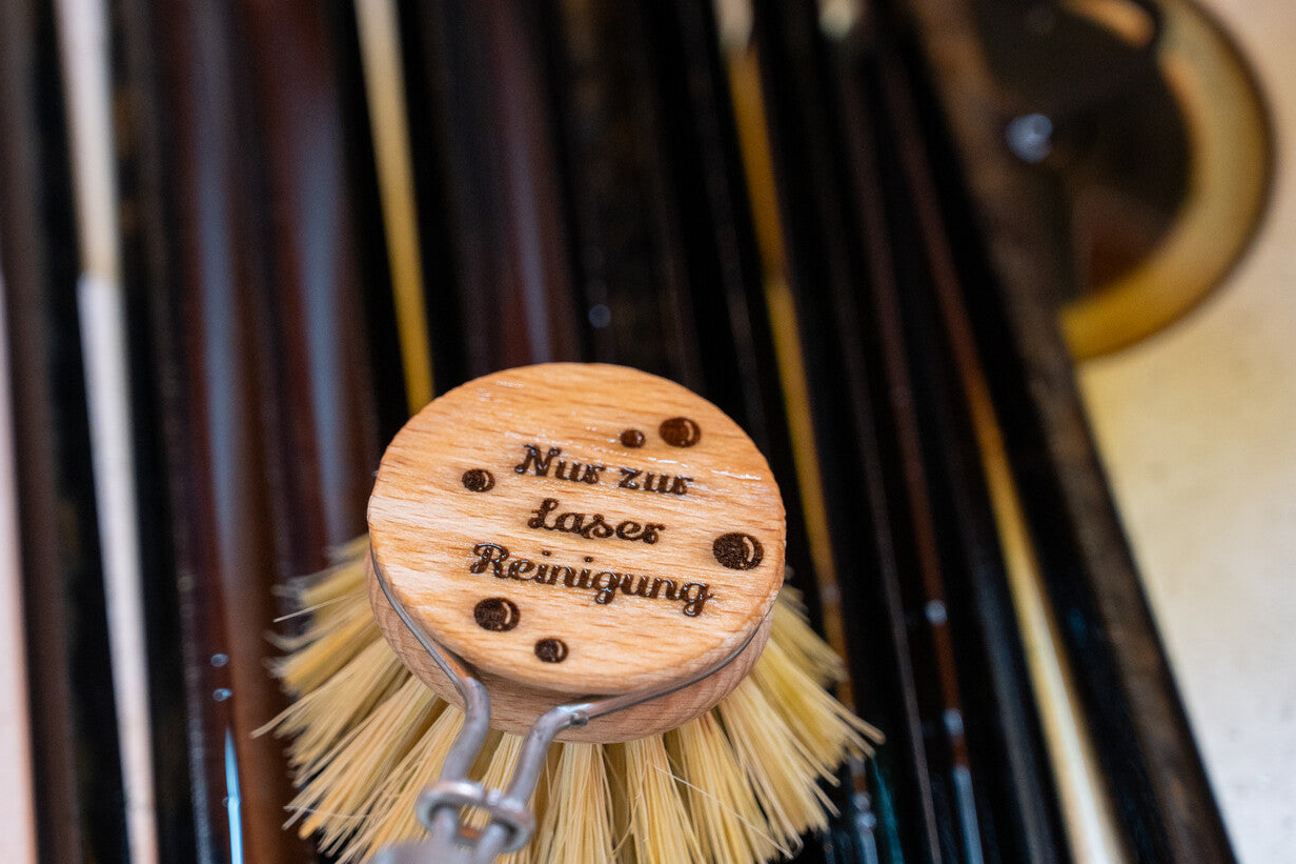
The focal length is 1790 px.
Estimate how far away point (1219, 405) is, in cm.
30.2
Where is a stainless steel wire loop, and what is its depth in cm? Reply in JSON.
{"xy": [533, 747], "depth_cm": 20.6}
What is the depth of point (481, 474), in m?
0.222
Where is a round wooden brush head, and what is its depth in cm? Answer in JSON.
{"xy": [581, 544], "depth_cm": 21.8}
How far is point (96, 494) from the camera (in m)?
0.279
